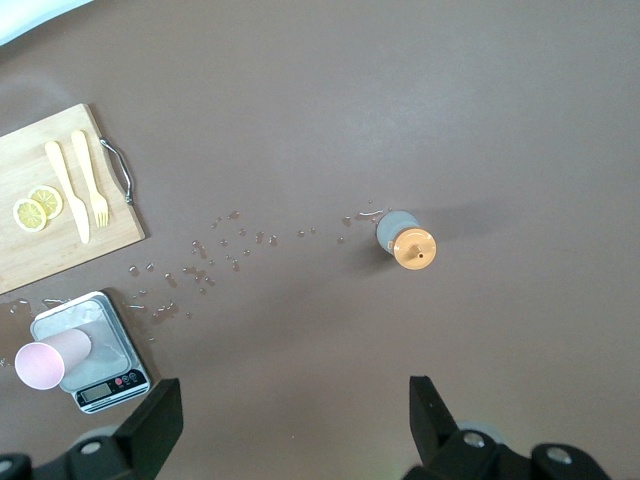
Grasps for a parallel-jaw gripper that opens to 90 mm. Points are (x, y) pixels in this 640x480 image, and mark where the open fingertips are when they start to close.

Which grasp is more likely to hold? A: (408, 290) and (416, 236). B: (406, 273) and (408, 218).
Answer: B

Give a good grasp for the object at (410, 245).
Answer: [[391, 264], [431, 226]]

